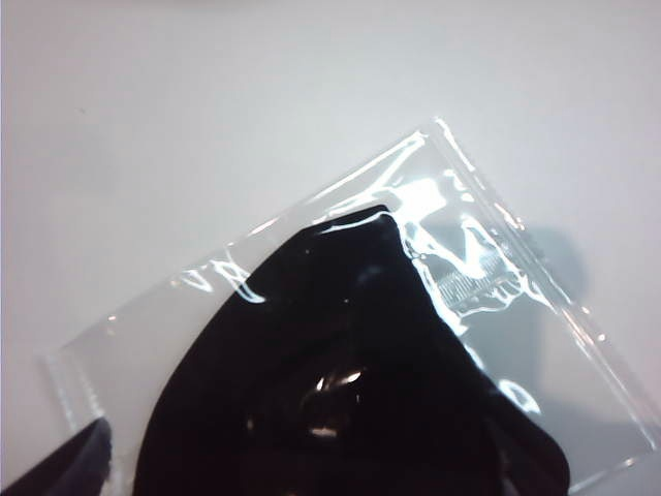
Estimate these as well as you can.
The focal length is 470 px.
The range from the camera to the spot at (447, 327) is 0.15 metres.
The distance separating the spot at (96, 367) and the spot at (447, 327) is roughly 0.12 metres.
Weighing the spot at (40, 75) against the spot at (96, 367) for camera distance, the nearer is the spot at (96, 367).
